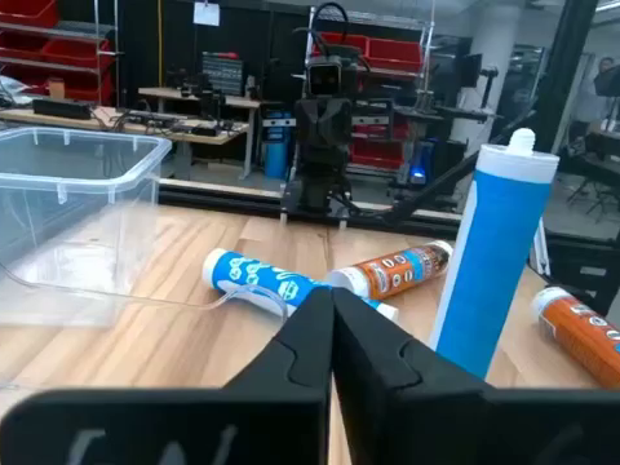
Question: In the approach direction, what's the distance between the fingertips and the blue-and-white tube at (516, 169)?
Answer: roughly 16.1 centimeters

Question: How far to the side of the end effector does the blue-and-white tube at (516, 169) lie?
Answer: right by 12.7 centimeters

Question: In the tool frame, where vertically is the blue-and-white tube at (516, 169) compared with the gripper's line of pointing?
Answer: up by 0.6 centimeters

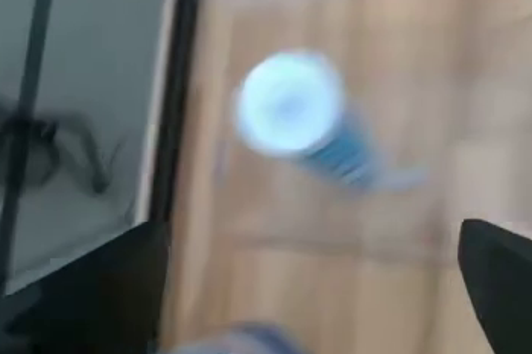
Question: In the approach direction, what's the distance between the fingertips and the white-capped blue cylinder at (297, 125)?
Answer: roughly 11.9 centimeters

